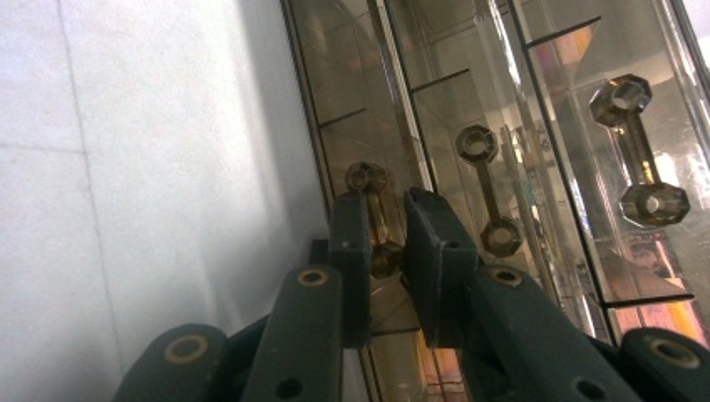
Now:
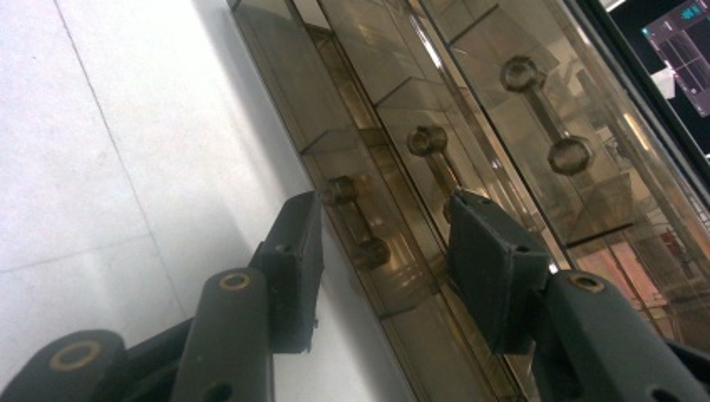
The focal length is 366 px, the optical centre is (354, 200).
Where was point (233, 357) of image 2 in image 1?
on the gripper
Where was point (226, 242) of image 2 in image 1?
[194, 201]
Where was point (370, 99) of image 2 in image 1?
[409, 82]
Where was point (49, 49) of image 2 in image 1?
out of view
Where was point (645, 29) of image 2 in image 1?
hidden
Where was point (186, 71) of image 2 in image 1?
out of view
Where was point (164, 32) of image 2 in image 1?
out of view
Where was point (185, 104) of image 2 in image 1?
out of view
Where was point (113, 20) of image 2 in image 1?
out of view
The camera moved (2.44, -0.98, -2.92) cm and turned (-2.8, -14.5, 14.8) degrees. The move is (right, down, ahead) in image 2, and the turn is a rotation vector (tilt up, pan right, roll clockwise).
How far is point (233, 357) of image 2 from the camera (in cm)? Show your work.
Same point in image 1: it moves with the camera, so can't triangulate
Depth by eye ≈ 4.9 cm
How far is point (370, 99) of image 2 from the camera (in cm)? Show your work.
Same point in image 1: (409, 82)
Lens distortion: small
With the camera's turn undone = (409, 82) rotated by (2.8, 14.5, -14.8) degrees = (472, 30)
Disparity in x = 472 - 370 = 102 px
Pixels from centre = 472 - 354 = 118 px
Depth = (focal length * move right - pixels from centre * move ahead) / disparity = (366 * 2.44 - 118 * (-2.92)) / 102 = (893.04 - (-344.56)) / 102 = 1237.6 / 102 = 12.1 cm
